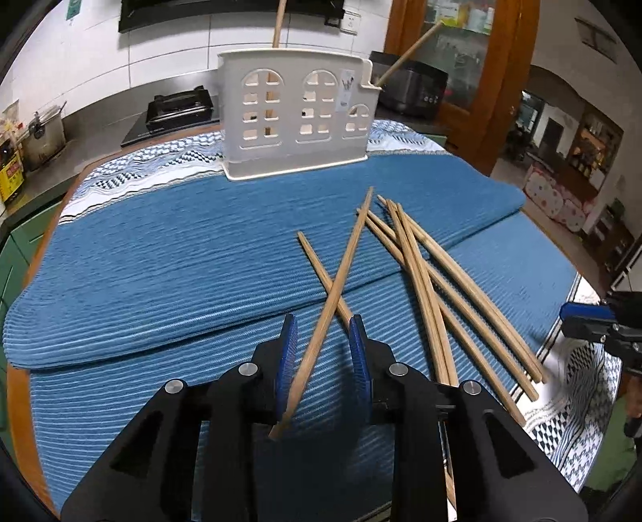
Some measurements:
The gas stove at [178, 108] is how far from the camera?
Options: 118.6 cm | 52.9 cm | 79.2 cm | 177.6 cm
52.9 cm
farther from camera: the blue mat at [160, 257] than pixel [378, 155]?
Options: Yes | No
No
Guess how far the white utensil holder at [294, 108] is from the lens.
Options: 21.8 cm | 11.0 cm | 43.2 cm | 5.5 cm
21.8 cm
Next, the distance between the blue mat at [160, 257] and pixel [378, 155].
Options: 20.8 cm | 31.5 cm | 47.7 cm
31.5 cm
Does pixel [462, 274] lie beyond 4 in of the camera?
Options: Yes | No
Yes
